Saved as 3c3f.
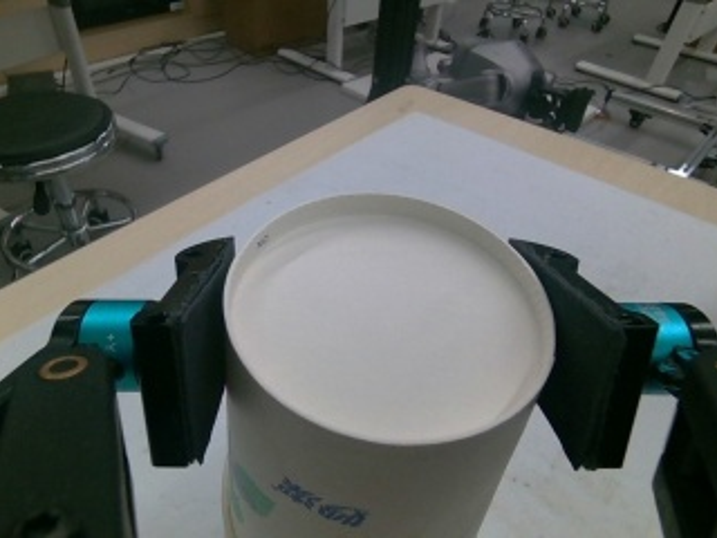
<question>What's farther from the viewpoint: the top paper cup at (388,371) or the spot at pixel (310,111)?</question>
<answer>Of the top paper cup at (388,371) and the spot at pixel (310,111), the more distant from the viewpoint is the spot at pixel (310,111).</answer>
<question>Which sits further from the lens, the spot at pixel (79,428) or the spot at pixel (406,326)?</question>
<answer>Between the spot at pixel (406,326) and the spot at pixel (79,428), the object deeper in the scene is the spot at pixel (406,326).</answer>
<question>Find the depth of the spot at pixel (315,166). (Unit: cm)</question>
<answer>The z-distance from the camera to the spot at pixel (315,166) is 49.5cm.</answer>
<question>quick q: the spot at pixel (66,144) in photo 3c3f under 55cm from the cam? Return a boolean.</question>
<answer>false</answer>
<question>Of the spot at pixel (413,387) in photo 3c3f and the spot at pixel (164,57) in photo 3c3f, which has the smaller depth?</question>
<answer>From the camera's viewpoint, the closer of the spot at pixel (413,387) in photo 3c3f and the spot at pixel (164,57) in photo 3c3f is the spot at pixel (413,387) in photo 3c3f.</answer>
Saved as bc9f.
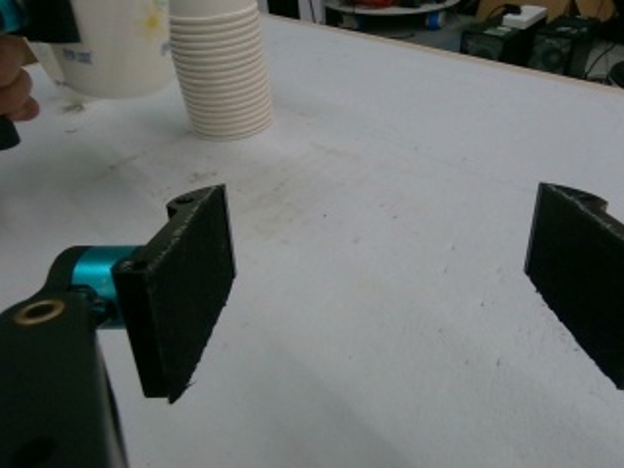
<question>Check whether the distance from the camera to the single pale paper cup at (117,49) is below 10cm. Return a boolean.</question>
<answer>false</answer>
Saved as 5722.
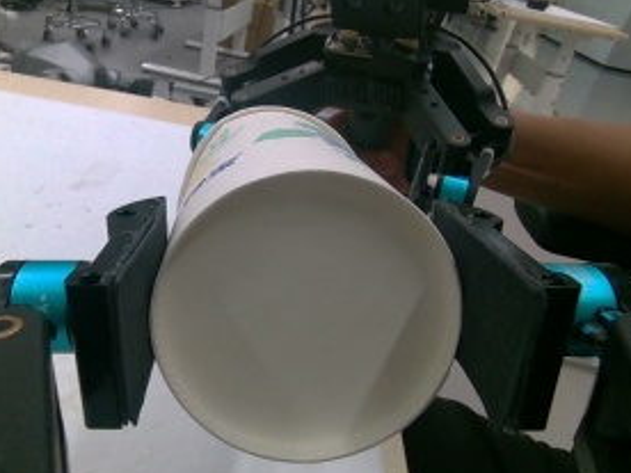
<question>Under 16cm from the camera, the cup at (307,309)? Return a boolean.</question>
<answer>true</answer>
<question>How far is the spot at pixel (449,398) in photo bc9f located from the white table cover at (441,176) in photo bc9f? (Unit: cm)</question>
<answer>As the crow flies, the spot at pixel (449,398) in photo bc9f to the white table cover at (441,176) in photo bc9f is 16.7cm.</answer>
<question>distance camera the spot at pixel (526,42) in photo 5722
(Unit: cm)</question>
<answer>Relative to the camera, the spot at pixel (526,42) in photo 5722 sits at a depth of 347.3cm.</answer>
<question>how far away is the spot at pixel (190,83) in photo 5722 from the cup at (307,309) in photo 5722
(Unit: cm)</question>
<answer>The vector from the cup at (307,309) in photo 5722 to the spot at pixel (190,83) in photo 5722 has a length of 271.0cm.</answer>
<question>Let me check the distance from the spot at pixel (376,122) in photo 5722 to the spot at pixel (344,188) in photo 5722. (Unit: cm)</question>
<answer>From the spot at pixel (376,122) in photo 5722 to the spot at pixel (344,188) in photo 5722 it is 18.2cm.</answer>
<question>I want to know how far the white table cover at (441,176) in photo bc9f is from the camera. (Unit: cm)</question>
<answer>Relative to the camera, the white table cover at (441,176) in photo bc9f sits at a depth of 29.2cm.</answer>
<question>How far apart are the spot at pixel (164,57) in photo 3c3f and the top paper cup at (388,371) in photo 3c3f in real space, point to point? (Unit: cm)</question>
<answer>A straight line from the spot at pixel (164,57) in photo 3c3f to the top paper cup at (388,371) in photo 3c3f would be 267.4cm long.</answer>
